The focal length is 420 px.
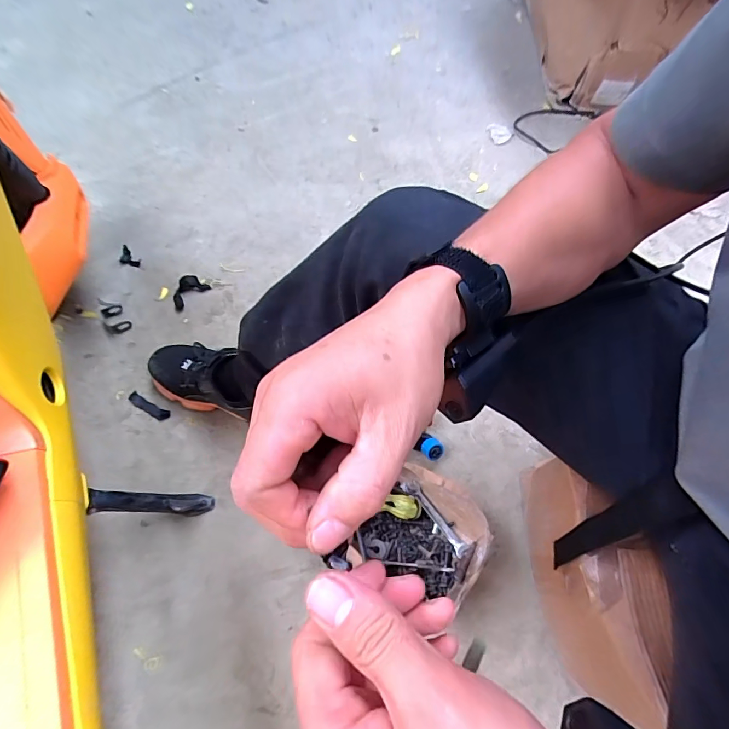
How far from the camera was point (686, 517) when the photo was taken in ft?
1.020

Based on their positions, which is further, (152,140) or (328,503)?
(152,140)

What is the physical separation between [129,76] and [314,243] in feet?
2.883

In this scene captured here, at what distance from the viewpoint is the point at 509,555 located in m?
0.605

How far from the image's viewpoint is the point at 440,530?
61.4 cm

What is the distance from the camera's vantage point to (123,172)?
1021 mm

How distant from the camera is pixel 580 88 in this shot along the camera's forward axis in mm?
1041

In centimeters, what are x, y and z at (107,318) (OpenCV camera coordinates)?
(-48.2, -8.6, 78.1)

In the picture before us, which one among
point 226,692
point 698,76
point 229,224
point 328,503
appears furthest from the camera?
point 229,224

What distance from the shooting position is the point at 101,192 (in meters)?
0.995

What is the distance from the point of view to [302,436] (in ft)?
0.544

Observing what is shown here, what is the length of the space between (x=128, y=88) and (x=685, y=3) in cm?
139.9

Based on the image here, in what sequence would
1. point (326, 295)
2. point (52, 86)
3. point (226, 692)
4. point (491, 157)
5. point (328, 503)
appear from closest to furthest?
point (328, 503)
point (326, 295)
point (226, 692)
point (491, 157)
point (52, 86)

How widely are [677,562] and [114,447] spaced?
0.759m

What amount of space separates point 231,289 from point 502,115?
848mm

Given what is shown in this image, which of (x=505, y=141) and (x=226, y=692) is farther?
(x=505, y=141)

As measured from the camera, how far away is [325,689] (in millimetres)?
148

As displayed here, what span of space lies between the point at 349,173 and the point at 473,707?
1037mm

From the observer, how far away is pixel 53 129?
1.100m

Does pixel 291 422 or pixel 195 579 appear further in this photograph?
pixel 195 579

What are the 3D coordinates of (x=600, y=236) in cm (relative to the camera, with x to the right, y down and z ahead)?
(15.2, -8.3, 26.9)

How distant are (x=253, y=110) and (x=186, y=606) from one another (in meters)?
1.148

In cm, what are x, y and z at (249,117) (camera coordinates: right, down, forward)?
(-30.4, -65.1, 109.9)
